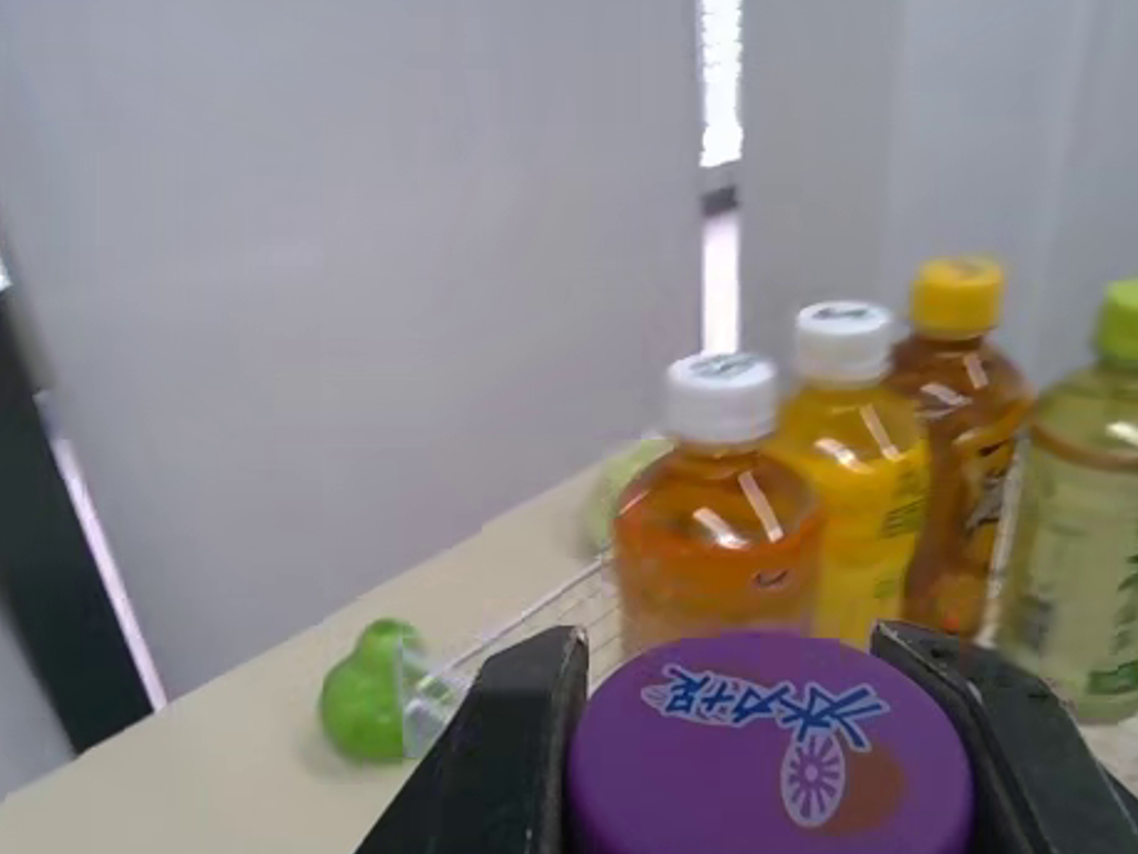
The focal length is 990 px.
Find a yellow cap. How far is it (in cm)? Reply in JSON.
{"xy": [957, 291], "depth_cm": 31.5}
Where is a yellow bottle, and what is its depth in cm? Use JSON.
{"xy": [848, 433], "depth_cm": 29.7}
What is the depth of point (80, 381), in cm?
68.9
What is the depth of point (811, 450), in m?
0.298
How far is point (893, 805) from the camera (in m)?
0.069
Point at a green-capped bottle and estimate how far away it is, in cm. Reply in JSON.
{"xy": [1101, 552], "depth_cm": 31.3}
